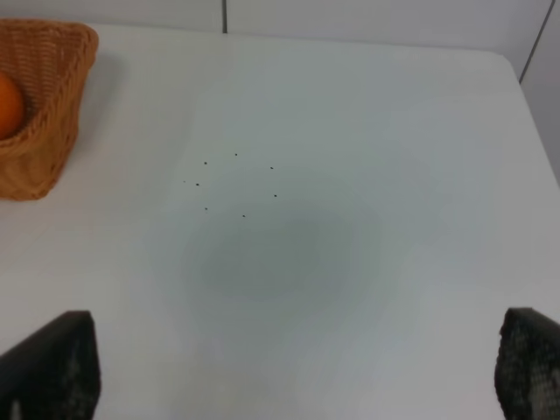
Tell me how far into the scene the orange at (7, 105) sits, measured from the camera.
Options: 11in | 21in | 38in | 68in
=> 21in
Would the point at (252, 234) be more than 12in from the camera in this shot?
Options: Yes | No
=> Yes
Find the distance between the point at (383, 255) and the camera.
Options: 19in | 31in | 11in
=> 19in
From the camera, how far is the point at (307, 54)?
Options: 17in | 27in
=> 27in
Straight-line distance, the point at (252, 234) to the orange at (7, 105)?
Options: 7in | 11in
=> 11in
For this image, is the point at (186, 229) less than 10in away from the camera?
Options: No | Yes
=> No
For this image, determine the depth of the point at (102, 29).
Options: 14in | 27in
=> 27in
